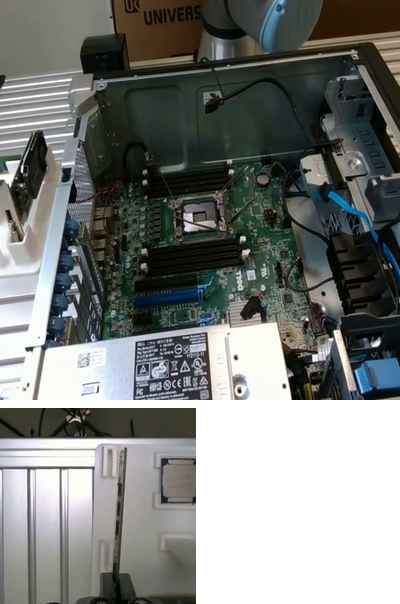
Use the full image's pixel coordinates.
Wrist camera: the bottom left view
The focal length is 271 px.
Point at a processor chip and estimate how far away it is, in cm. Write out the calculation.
Pixel: (179, 480)
Edges: (180, 458), (180, 502)
Span in the image = 502 − 458 = 44 px
Physical span ≈ 5.1 cm
Distance = focal length × physical span / span in the image = 271 × 5.1 / 44 = 31.4 cm
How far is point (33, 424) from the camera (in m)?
1.17
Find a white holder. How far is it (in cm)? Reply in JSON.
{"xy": [150, 539], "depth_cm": 31.7}
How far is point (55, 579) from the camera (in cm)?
32.7
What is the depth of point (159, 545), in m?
0.32
